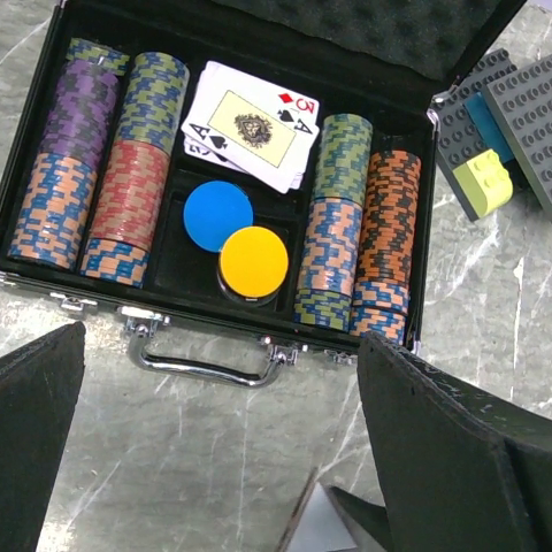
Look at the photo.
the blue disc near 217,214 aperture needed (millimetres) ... 51
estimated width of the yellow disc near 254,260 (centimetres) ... 4.8
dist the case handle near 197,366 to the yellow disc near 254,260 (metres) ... 0.083
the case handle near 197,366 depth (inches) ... 13.4
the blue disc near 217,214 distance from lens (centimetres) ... 34.9
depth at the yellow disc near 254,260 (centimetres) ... 35.0
